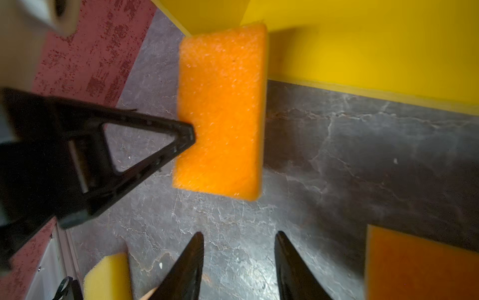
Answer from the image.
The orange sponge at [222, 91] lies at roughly five inches from the camera.
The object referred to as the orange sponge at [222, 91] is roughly four inches long.
